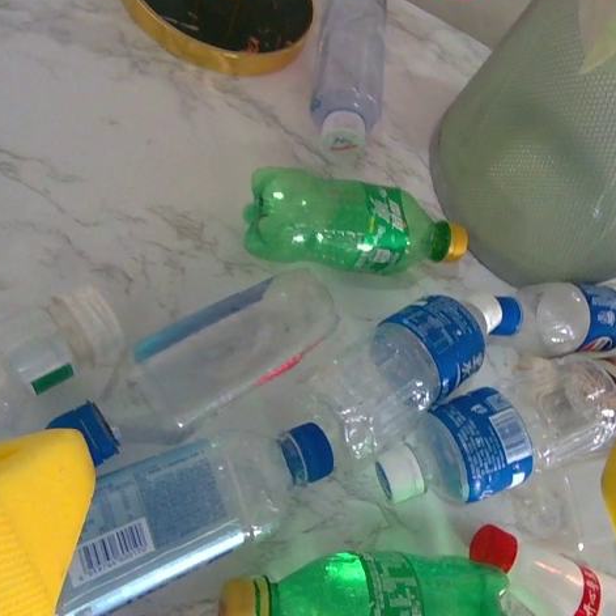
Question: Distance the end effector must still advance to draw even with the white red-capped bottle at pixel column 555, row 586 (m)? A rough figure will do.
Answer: 0.12m forward.

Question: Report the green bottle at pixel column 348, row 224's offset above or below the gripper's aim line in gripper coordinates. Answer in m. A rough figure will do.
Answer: It's 0.05m down.

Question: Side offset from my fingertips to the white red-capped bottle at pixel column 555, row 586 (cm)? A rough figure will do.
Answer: It comes to 13cm right.

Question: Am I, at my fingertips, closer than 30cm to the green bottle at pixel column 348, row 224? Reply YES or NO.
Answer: YES

